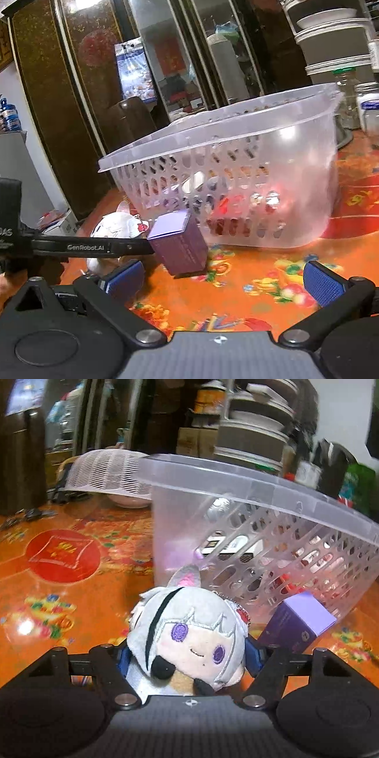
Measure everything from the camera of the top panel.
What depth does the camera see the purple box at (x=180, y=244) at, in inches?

8.9 inches

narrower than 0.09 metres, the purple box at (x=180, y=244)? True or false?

true

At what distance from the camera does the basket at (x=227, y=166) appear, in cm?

20.5 centimetres

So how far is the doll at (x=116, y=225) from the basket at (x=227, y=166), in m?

0.154 metres

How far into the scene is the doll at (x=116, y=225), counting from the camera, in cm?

27.0 centimetres

